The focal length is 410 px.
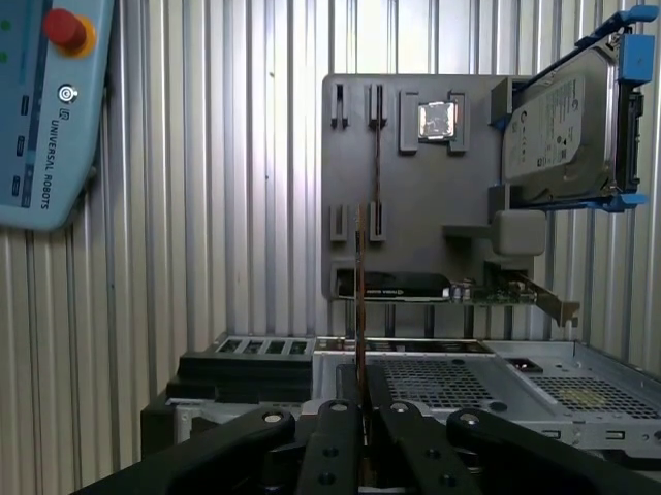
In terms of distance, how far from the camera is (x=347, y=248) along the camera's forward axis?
390 millimetres

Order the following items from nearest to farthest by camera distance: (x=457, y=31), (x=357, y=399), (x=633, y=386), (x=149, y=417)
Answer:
(x=357, y=399) < (x=149, y=417) < (x=633, y=386) < (x=457, y=31)

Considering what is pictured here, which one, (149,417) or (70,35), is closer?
(149,417)

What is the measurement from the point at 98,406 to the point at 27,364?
8.3 cm

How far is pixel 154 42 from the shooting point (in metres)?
0.389

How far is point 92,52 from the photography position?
34.9 centimetres

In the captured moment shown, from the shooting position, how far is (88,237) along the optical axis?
15.75 inches

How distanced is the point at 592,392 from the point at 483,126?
0.246 metres

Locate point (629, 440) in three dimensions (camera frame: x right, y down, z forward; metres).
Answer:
(0.174, 0.111, 0.236)

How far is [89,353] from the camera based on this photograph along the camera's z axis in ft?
1.329

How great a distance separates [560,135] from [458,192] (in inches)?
4.31

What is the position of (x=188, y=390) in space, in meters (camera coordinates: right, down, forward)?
(-0.089, 0.086, 0.252)

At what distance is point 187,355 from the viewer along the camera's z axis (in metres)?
0.275

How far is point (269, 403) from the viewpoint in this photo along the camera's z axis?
0.249 meters

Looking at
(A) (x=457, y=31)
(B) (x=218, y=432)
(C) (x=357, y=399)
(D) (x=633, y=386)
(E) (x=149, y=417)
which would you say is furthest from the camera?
(A) (x=457, y=31)

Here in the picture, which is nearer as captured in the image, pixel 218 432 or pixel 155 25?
pixel 218 432

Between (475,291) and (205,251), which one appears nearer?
(475,291)

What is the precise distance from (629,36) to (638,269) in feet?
0.845

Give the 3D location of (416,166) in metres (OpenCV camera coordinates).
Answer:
(0.081, -0.081, 0.388)

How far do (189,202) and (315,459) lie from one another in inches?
13.85

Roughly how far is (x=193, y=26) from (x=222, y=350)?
0.307m

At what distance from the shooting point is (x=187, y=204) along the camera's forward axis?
15.65 inches

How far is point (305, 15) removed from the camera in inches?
15.25
